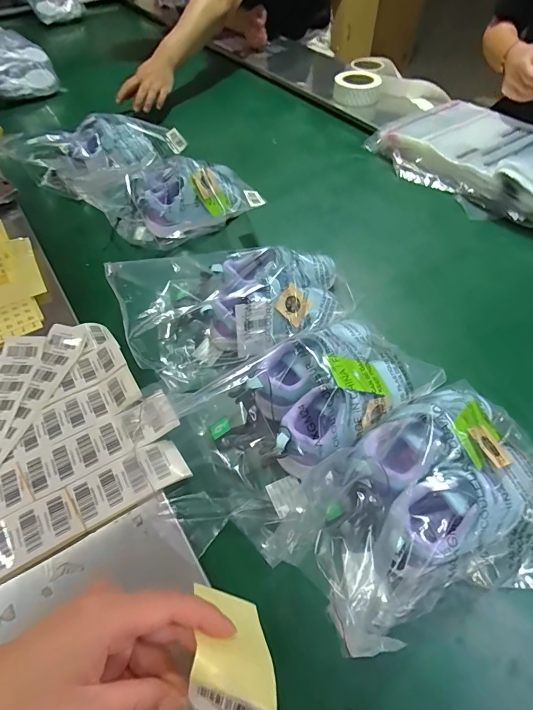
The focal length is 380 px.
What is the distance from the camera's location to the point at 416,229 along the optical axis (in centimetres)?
69.7

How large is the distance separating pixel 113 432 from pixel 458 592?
0.38 meters

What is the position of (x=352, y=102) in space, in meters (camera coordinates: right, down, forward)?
(0.217, -0.639, 0.969)

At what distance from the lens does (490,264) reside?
62.1cm

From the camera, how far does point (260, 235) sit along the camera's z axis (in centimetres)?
68.5

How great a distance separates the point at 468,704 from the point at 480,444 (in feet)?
0.69

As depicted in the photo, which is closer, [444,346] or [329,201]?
[444,346]

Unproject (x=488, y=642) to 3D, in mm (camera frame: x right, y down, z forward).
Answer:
(193, 250, 334)

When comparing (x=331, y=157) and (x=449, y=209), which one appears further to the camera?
(x=331, y=157)

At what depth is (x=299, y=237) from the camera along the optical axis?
2.146 feet

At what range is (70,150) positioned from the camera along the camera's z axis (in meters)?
0.74

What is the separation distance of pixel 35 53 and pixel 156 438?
1.30 m

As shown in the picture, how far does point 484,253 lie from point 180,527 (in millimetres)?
617

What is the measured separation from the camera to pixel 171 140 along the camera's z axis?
31.88 inches

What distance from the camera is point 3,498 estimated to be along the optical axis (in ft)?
1.25

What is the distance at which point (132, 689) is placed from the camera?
215 mm

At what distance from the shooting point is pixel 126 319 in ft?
1.40

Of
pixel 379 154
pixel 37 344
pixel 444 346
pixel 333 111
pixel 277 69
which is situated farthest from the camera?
pixel 277 69

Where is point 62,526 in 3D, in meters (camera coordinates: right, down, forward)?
(-0.193, 0.162, 0.363)

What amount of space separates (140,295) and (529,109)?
1078 mm

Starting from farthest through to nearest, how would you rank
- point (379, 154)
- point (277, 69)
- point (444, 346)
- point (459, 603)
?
point (277, 69) > point (379, 154) > point (444, 346) > point (459, 603)

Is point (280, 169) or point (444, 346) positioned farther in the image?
point (280, 169)

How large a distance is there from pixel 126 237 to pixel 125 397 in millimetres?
356
